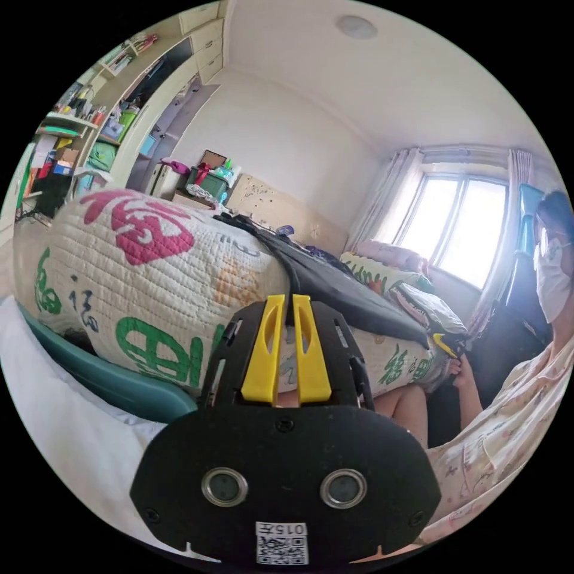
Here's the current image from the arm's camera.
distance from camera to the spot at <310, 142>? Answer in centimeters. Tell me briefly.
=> The spot at <310, 142> has a depth from the camera of 246.0 cm.
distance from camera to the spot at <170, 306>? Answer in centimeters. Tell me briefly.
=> The spot at <170, 306> has a depth from the camera of 18.4 cm.
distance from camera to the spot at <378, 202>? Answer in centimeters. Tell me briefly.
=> The spot at <378, 202> has a depth from the camera of 273.5 cm.
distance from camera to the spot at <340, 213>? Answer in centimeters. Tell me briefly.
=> The spot at <340, 213> has a depth from the camera of 329.6 cm.
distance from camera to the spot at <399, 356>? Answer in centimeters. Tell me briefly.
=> The spot at <399, 356> has a depth from the camera of 38.9 cm.
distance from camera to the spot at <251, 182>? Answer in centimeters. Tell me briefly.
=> The spot at <251, 182> has a depth from the camera of 254.2 cm.
